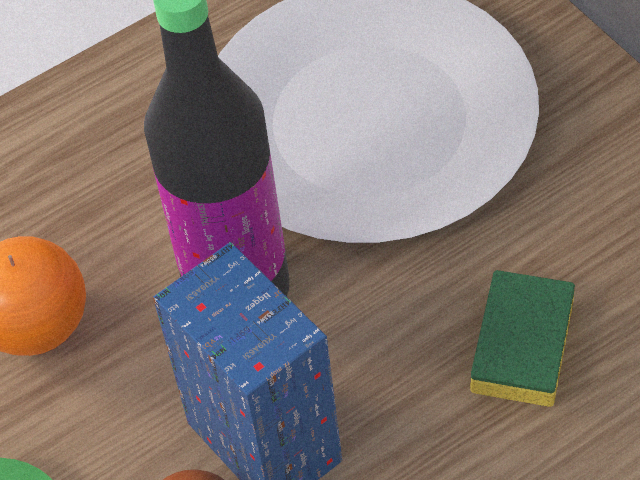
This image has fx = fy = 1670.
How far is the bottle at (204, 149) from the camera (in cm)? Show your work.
Real size ~ 7.3 cm
Endpoints: (151, 158), (267, 140)
Size in the image = sqrt((267 - 151)**2 + (158 - 140)**2) = 117 px
Distance = focal length * real size / size in the image = 1670 * 7.3 / 117 = 104.2 cm
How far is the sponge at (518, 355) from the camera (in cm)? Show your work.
Real size ~ 9.0 cm
Endpoints: (510, 399), (533, 276)
Size in the image = sqrt((533 - 510)**2 + (399 - 276)**2) = 125 px
Distance = focal length * real size / size in the image = 1670 * 9.0 / 125 = 120.2 cm
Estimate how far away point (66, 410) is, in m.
1.148
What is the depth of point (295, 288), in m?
1.193
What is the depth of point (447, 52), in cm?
130.0
